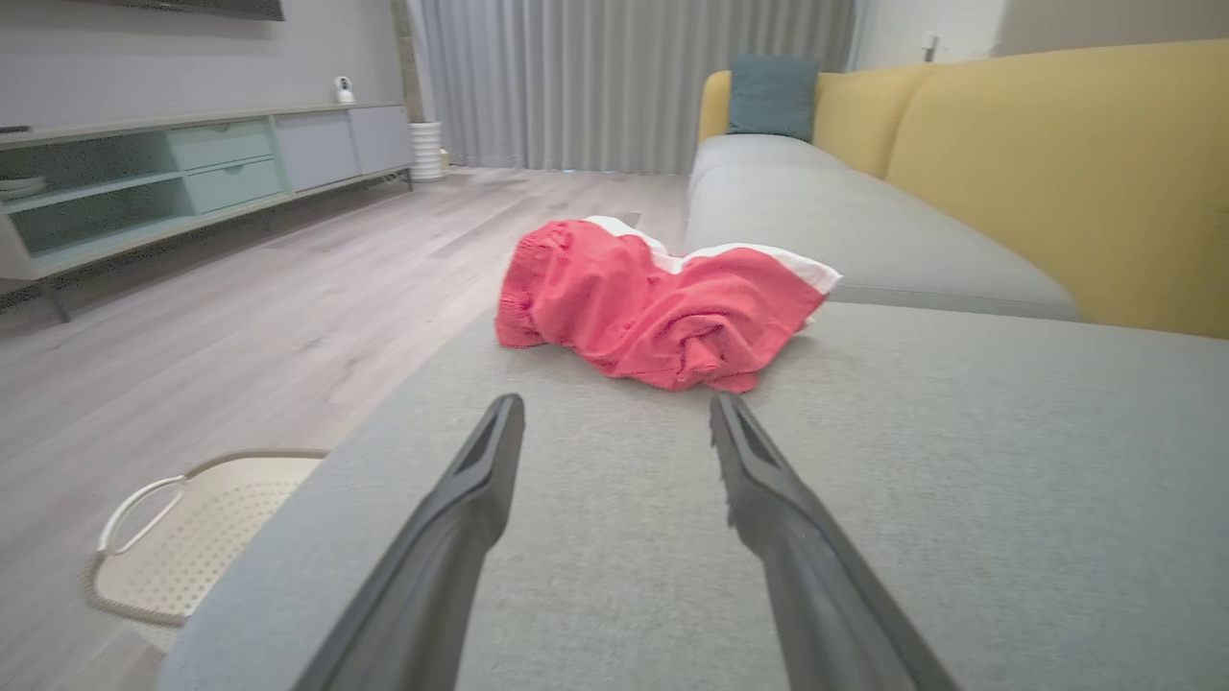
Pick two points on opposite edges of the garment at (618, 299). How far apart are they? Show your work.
Actual span ≈ 23.6 cm
Endpoints: (504, 278), (794, 332)
Apparent span = √((794 - 504)² + (332 - 278)²) = 295 px
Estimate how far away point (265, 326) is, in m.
1.300
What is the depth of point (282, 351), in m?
1.180
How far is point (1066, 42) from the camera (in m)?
1.151
